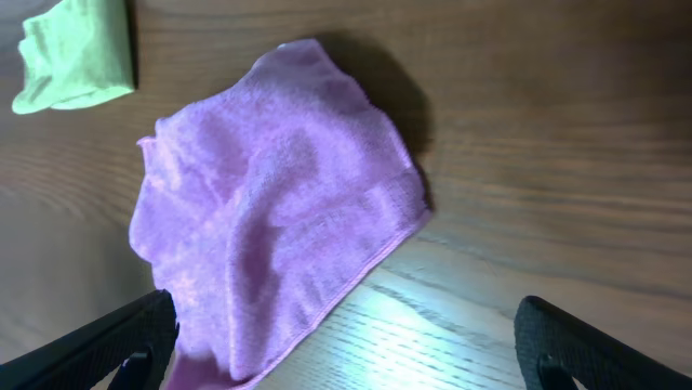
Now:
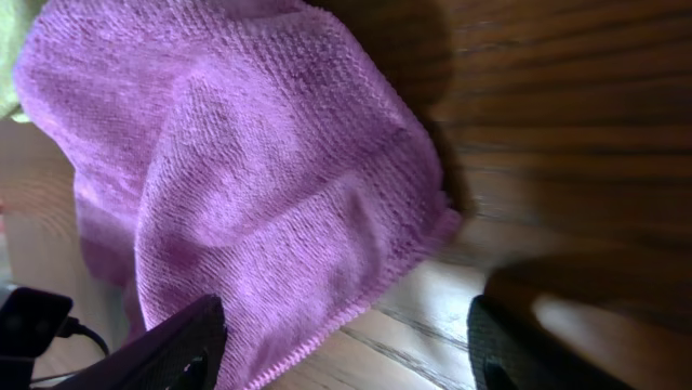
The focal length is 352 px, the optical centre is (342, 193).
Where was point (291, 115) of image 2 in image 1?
[358, 158]
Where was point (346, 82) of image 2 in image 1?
[388, 148]
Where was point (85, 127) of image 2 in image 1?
[212, 142]
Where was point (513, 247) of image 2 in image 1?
[453, 230]
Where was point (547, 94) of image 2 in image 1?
[472, 164]
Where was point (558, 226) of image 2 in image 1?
[472, 221]
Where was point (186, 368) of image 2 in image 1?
on the gripper
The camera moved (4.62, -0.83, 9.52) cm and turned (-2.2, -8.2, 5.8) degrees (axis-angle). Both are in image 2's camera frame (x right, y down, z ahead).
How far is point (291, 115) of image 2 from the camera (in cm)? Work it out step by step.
Same point in image 1: (358, 158)
Lens distortion: small
Without the rotation = (358, 158) rotated by (2.2, 8.2, -5.8) degrees = (405, 140)
Disparity in x = 405 - 291 = 114 px
Pixels from centre = 405 - 342 = 63 px
Depth = (focal length × move right - pixels from centre × move ahead) / disparity = (352 × 4.62 - 63 × 9.52) / 114 = (1626.24 - 599.76) / 114 = 1026.48 / 114 = 9.0 cm
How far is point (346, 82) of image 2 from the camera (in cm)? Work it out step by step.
Same point in image 1: (388, 148)
Lens distortion: small
Without the rotation = (388, 148) rotated by (2.2, 8.2, -5.8) degrees = (435, 125)
Disparity in x = 435 - 346 = 89 px
Pixels from centre = 435 - 342 = 93 px
Depth = (focal length × move right - pixels from centre × move ahead) / disparity = (352 × 4.62 - 93 × 9.52) / 89 = (1626.24 - 885.36) / 89 = 740.88 / 89 = 8.3 cm
